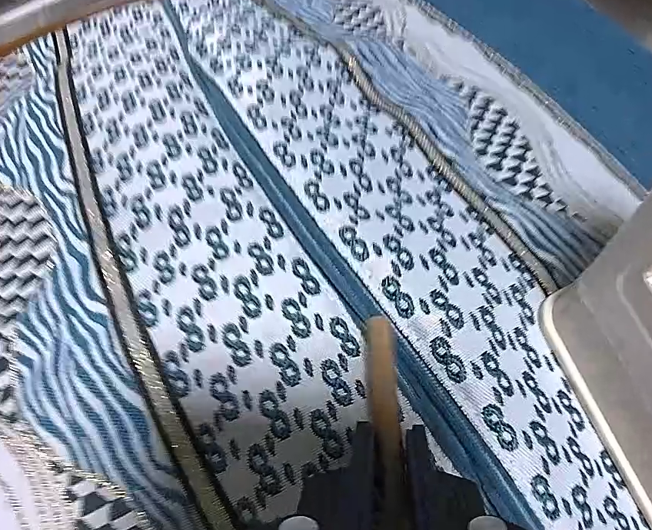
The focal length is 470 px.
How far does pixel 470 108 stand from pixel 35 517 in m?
0.243

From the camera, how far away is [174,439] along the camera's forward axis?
0.123m

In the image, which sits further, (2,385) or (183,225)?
(183,225)

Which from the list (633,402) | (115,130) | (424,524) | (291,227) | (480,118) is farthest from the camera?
(480,118)

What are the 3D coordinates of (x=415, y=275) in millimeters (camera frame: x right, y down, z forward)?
(30, 3, 155)

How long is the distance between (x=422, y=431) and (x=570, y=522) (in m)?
0.056

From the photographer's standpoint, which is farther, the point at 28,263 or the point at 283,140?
the point at 283,140

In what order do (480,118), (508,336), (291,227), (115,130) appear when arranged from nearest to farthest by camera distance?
(508,336), (291,227), (115,130), (480,118)

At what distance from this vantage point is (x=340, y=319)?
147 mm

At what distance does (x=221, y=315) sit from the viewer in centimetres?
14.6

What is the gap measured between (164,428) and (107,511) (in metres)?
0.031

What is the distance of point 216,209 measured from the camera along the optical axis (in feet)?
0.549

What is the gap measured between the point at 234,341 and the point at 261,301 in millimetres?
16

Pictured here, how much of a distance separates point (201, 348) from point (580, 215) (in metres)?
0.161

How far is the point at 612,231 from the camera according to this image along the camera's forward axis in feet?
0.594

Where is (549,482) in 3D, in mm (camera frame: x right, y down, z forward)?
(64, 63, 116)

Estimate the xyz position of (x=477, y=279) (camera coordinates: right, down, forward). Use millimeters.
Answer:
(52, 5, 157)

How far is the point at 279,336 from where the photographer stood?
143 mm

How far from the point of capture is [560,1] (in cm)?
31.6

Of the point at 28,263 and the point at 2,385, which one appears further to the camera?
the point at 28,263

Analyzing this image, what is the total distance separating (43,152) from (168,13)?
124 mm

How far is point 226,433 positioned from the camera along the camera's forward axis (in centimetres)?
12.6

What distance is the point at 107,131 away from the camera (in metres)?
0.186
